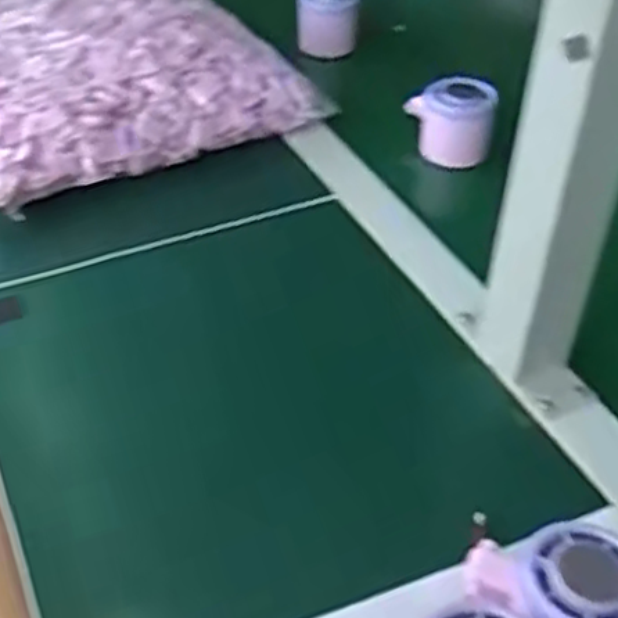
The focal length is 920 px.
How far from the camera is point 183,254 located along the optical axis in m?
0.688

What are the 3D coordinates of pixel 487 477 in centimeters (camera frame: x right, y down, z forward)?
(14.2, 13.5, 74.7)

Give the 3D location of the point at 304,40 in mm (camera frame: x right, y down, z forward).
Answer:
(-5, -263, 899)

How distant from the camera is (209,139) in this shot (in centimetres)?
74.2

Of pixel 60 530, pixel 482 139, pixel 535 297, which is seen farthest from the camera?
pixel 482 139

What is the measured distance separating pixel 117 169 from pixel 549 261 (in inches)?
14.22

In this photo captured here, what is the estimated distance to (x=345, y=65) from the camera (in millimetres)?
932

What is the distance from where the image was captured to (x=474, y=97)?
74.5 cm

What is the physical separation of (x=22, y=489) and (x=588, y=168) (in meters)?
0.445

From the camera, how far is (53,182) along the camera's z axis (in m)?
0.700

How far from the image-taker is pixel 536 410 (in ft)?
1.844

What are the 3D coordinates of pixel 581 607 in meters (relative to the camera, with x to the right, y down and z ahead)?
(0.112, 0.123, 0.387)

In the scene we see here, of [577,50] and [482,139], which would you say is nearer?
[577,50]

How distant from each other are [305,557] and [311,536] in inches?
0.65

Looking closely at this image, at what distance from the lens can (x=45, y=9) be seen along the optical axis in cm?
82.3

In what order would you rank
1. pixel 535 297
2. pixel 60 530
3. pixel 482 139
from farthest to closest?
1. pixel 482 139
2. pixel 60 530
3. pixel 535 297

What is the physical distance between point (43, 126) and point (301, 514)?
362mm

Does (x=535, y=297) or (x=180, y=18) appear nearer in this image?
(x=535, y=297)

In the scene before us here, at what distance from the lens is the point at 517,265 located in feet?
1.719

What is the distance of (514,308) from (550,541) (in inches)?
6.61

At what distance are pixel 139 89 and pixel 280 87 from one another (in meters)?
0.115

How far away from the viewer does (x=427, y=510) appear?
2.435 feet

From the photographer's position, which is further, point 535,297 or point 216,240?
point 216,240
